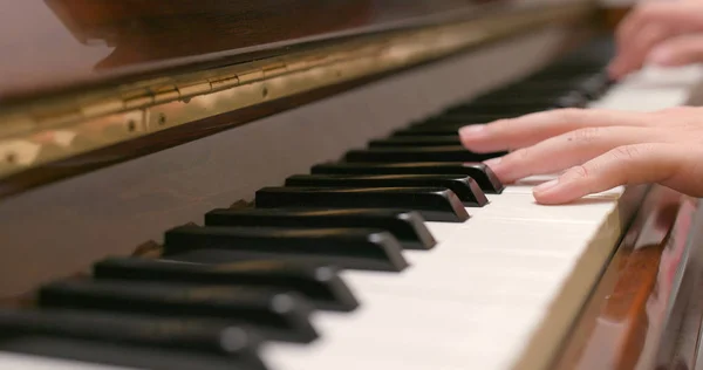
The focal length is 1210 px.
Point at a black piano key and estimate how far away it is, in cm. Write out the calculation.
Pixel: (190, 302)
Endpoints: (40, 290), (309, 314)
Span in the image = sqrt((309 - 40)^2 + (314 - 290)^2) = 270 px
Actual span ≈ 8.8 cm
Depth = focal length * actual span / span in the image = 1210 * 8.8 / 270 = 39.4 cm
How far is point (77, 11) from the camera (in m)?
0.473
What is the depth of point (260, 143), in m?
0.564
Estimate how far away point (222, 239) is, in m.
0.466
